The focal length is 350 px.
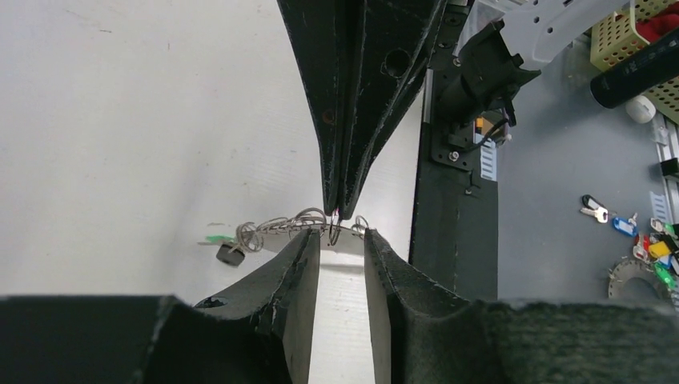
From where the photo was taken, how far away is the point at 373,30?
103mm

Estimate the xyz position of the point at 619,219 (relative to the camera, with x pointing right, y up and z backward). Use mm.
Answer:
(459, -42, -573)

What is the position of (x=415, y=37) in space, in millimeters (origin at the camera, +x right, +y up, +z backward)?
(21, 46, -102)

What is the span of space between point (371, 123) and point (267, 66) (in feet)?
1.229

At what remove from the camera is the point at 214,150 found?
0.403 metres

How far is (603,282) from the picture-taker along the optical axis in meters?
0.526

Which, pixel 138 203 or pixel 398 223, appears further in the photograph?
pixel 398 223

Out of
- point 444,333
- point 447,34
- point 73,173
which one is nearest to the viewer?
point 444,333

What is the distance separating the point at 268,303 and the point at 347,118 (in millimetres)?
79

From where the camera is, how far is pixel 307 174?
0.429 m

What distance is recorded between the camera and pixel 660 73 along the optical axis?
1.860ft

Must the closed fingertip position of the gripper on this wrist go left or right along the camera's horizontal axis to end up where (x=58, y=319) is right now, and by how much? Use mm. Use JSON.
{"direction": "left", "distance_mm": 25}

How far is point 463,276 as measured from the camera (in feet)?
1.489

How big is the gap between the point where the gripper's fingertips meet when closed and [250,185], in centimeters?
27.8

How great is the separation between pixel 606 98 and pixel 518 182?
29.3 cm

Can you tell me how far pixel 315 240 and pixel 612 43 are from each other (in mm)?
770

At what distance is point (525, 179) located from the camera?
1.765 ft

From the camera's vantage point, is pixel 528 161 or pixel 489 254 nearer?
pixel 489 254

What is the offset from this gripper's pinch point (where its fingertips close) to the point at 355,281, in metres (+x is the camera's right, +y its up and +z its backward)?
(0.014, -0.083, -0.259)

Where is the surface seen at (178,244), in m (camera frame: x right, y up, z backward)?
(-0.173, -0.052, -0.362)

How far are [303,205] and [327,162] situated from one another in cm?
27.7

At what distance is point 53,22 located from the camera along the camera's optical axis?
0.389 metres

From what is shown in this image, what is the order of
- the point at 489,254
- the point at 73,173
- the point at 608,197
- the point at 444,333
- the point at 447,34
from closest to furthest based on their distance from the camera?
1. the point at 444,333
2. the point at 447,34
3. the point at 73,173
4. the point at 489,254
5. the point at 608,197

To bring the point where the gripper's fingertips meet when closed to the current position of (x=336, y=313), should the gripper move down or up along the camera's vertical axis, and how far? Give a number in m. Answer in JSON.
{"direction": "down", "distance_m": 0.115}

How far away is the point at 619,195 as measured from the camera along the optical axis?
59.4cm

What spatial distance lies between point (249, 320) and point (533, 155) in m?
0.608

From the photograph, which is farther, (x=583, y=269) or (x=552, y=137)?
(x=552, y=137)
